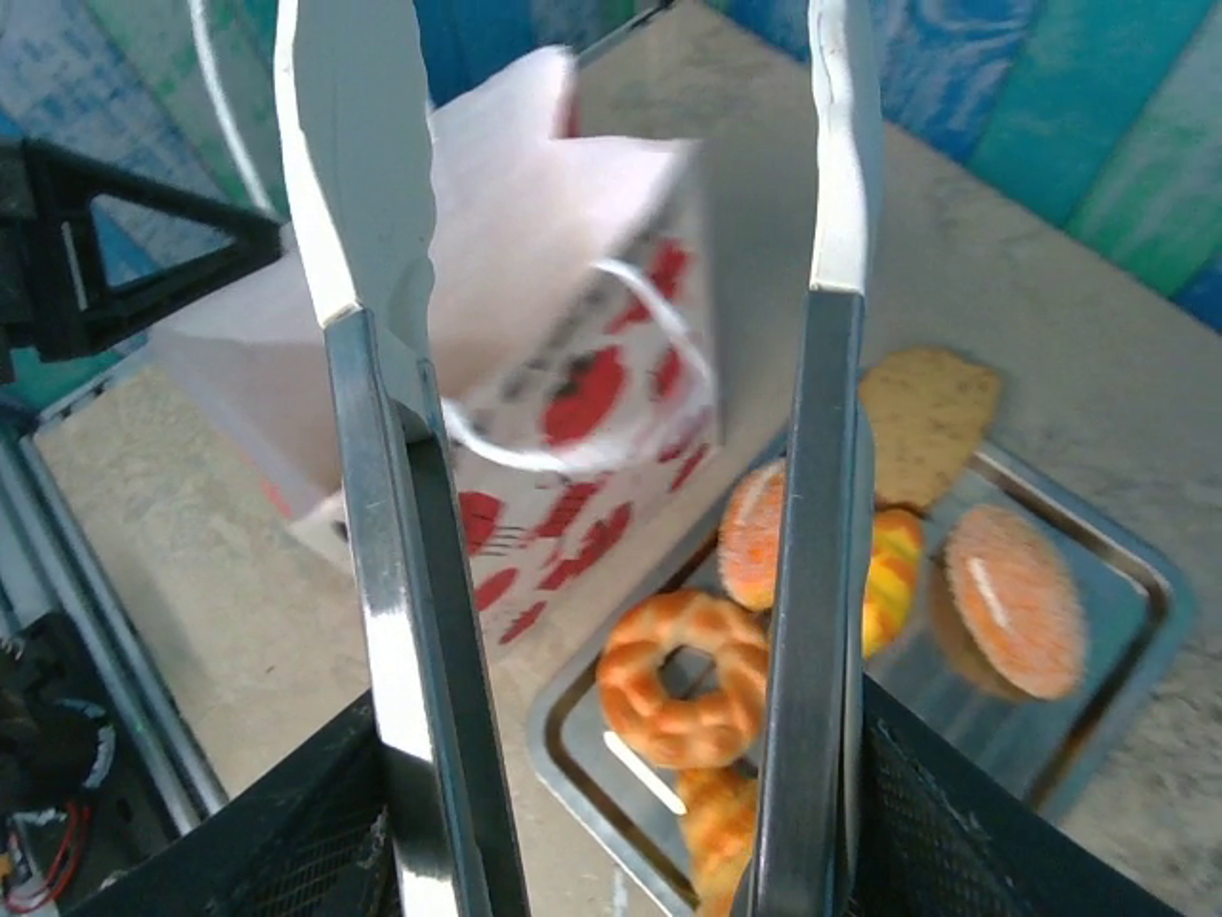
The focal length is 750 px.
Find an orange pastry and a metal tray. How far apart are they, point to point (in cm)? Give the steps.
Orange pastry: at (1012, 616), depth ~ 41.8 cm
Metal tray: at (1041, 749), depth ~ 42.5 cm
Difference across the image ~ 8.1 cm
Depth difference = 42.5 - 41.8 = 0.7 cm
Total distance = sqrt(difference across the image**2 + depth difference**2) = sqrt(8.1**2 + 0.7**2) = 8.1 cm
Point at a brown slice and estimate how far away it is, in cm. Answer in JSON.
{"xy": [930, 402], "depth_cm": 48.6}
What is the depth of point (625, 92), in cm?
68.0
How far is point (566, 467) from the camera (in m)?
0.345
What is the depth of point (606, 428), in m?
0.359
